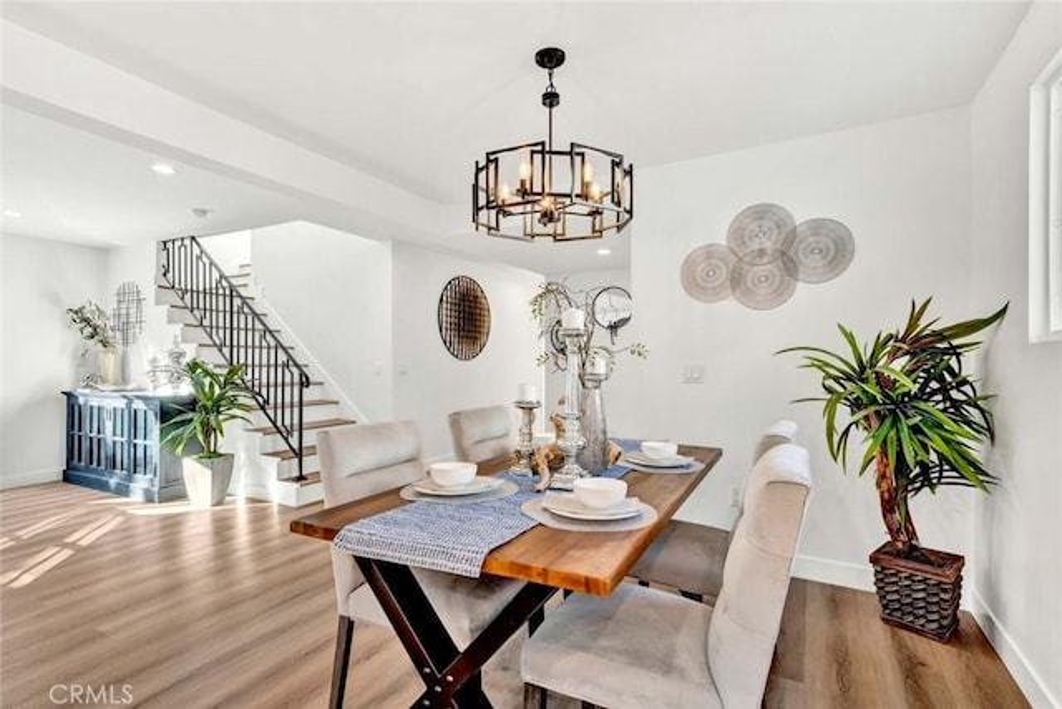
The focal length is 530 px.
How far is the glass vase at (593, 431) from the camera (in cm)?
203.1
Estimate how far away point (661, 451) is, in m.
2.219
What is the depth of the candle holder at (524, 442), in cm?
208.8
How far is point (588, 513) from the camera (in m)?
1.489
